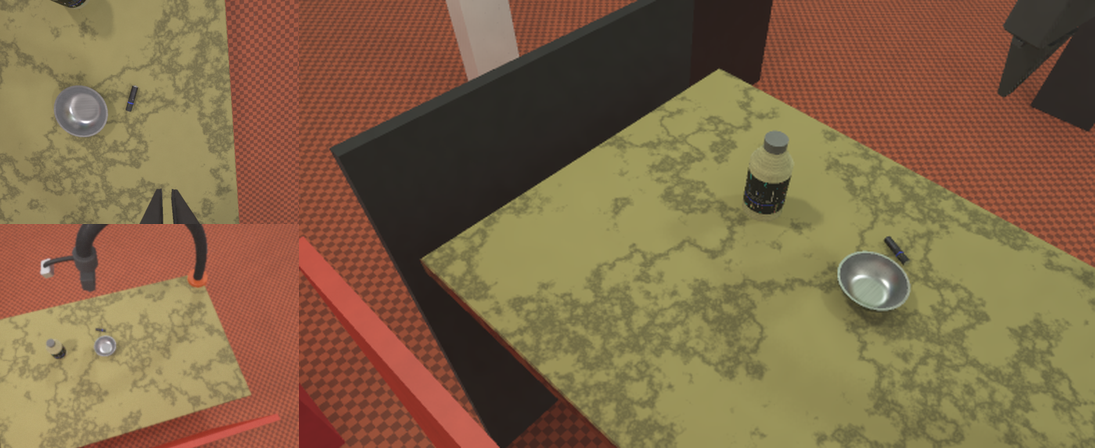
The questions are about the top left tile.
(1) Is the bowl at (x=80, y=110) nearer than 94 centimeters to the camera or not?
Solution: Yes
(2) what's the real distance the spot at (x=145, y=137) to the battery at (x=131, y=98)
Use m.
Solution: 0.080 meters
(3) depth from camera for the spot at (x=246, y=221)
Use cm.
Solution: 140.9 centimeters
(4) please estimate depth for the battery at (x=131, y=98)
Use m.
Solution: 0.371 meters
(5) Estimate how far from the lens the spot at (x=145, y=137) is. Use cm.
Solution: 40.3 centimeters
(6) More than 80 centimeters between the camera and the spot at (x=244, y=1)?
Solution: Yes
